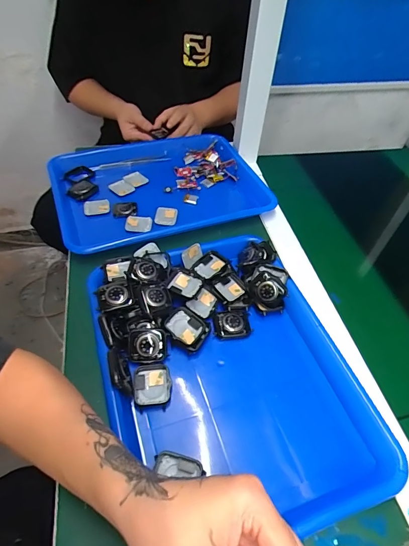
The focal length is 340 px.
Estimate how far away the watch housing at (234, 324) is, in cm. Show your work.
Edges: (213, 325), (249, 325)
True size: about 4.5 cm
Size in the image = 249 - 213 = 36 px
Distance from the camera = focal length * true size / size in the image = 340 * 4.5 / 36 = 42.5 cm
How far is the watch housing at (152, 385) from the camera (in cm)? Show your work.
Edges: (152, 365), (152, 406)
True size: about 4.4 cm
Size in the image = 406 - 365 = 41 px
Distance from the camera = focal length * true size / size in the image = 340 * 4.4 / 41 = 36.5 cm
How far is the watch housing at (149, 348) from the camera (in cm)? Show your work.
Edges: (128, 346), (166, 346)
True size: about 4.3 cm
Size in the image = 166 - 128 = 38 px
Distance from the camera = focal length * true size / size in the image = 340 * 4.3 / 38 = 38.5 cm
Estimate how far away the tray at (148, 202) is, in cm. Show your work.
Edges: (61, 234), (269, 188)
True size: about 37.6 cm
Size in the image = sqrt((269 - 61)^2 + (234 - 188)^2) = 213 px
Distance from the camera = focal length * true size / size in the image = 340 * 37.6 / 213 = 60.0 cm
